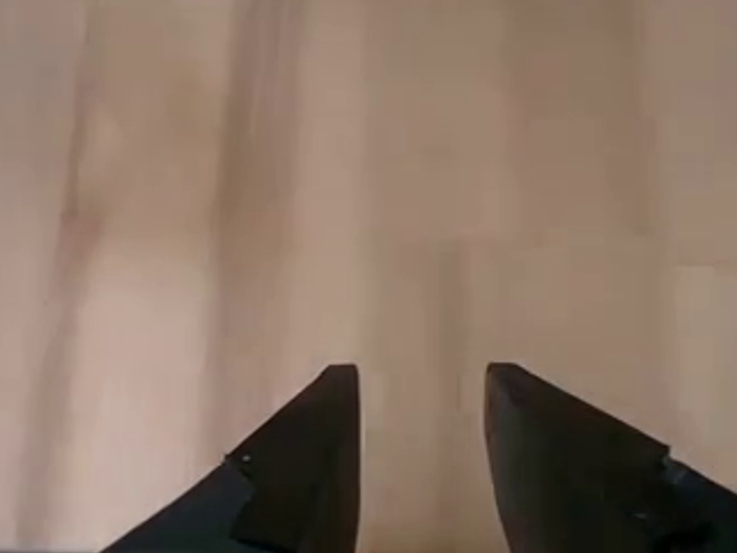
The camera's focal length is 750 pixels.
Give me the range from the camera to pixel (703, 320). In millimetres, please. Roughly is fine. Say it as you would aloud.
two hundred thirty-four millimetres
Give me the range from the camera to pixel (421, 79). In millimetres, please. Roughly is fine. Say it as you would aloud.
two hundred fifty-four millimetres
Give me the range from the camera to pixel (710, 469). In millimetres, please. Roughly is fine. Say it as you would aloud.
two hundred twenty millimetres
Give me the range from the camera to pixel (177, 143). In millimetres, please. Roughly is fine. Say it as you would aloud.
two hundred forty-three millimetres
